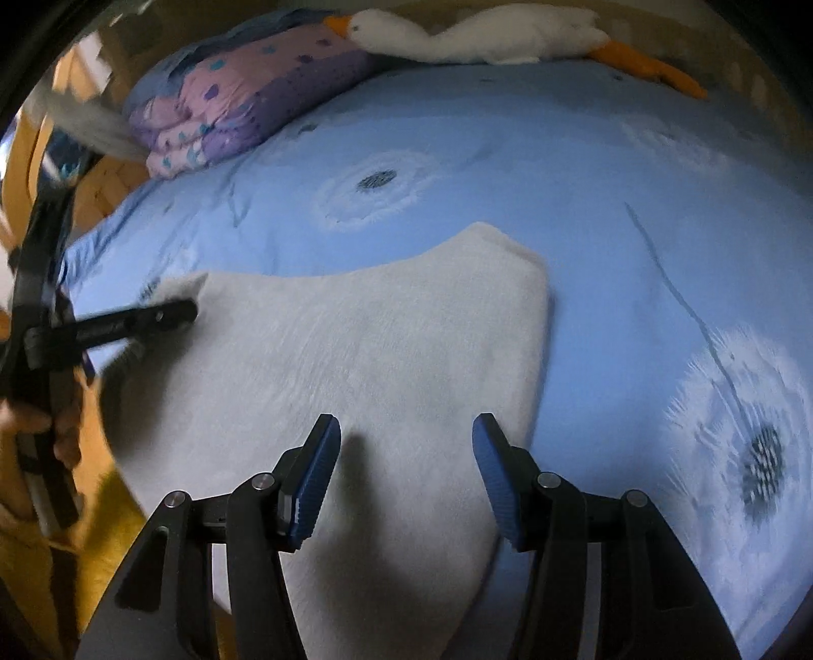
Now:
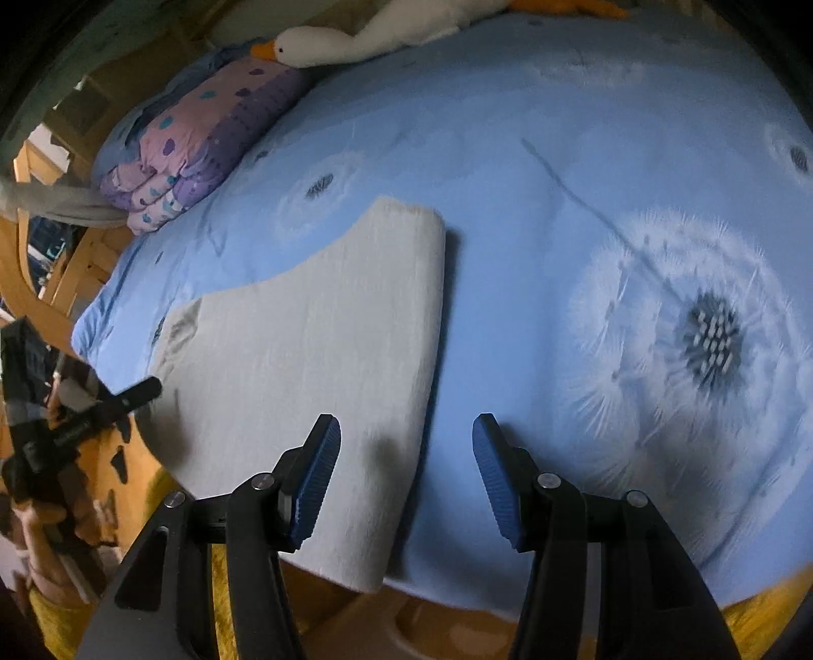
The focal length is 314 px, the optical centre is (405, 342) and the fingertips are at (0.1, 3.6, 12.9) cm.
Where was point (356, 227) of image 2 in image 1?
[441, 250]
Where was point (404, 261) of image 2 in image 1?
[506, 314]
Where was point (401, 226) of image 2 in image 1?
[505, 268]
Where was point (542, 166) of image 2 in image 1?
[644, 239]
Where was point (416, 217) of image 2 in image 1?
[526, 263]
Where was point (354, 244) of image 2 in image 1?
[436, 271]
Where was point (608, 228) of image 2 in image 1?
[702, 333]
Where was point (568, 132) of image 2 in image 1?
[669, 211]
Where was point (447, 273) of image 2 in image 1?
[547, 340]
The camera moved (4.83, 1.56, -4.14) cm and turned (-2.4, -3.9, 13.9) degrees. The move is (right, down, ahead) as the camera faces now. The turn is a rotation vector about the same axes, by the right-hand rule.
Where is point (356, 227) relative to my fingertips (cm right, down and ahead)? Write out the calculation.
Same point in image 1: (441, 250)
Lens distortion: small
Without the rotation = (441, 250) rotated by (2.4, 3.9, -13.9) degrees = (438, 226)
Parallax in x = 438 - 356 = 82 px
Pixels from centre = 438 - 405 = 33 px
Depth = (focal length * move right - pixels from centre * move ahead) / parallax = (314 * 4.83 - 33 * (-4.14)) / 82 = (1516.62 - (-136.62)) / 82 = 1653.24 / 82 = 20.2 cm
Right of the camera: about -3.3 cm
Down from the camera: about -7.8 cm
From the fingertips = (right, down, depth) - fingertips = (-3.3, -7.8, 20.2) - (0.1, 3.6, 12.9) = (-3.4, -11.4, 7.3) cm
Is that point where the fingertips would close? no
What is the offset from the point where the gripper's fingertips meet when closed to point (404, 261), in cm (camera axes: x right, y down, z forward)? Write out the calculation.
Same point in image 1: (506, 314)
Lens distortion: small
Without the rotation = (506, 314) rotated by (2.4, 3.9, -13.9) degrees = (519, 273)
Parallax in x = 519 - 404 = 115 px
Pixels from centre = 519 - 405 = 114 px
Depth = (focal length * move right - pixels from centre * move ahead) / parallax = (314 * 4.83 - 114 * (-4.14)) / 115 = (1516.62 - (-471.96)) / 115 = 1988.58 / 115 = 17.3 cm
Right of the camera = (x - centre x) * depth / focal length = (404 - 405) * 17.3 / 314 = -0.1 cm
Down from the camera = (y - centre y) * depth / focal length = (261 - 342) * 17.3 / 314 = -4.5 cm
From the fingertips = (right, down, depth) - fingertips = (-0.1, -4.5, 17.3) - (0.1, 3.6, 12.9) = (-0.2, -8.1, 4.4) cm
Is that point where the fingertips would close? no
